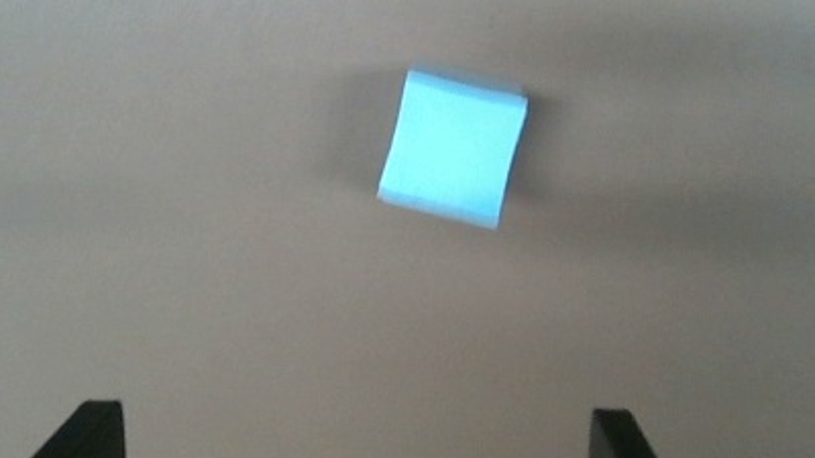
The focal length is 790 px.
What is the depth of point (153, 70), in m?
0.43
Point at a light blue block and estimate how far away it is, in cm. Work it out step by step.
Pixel: (457, 127)
Endpoints: (436, 215), (469, 84)
Size in pixels = √((469 - 436)² + (215 - 84)²) = 135 px
Actual size ≈ 6.3 cm
Distance from the camera = focal length × actual size / size in pixels = 790 × 6.3 / 135 = 36.9 cm
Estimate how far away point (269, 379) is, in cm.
46.3
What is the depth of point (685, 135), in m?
0.42
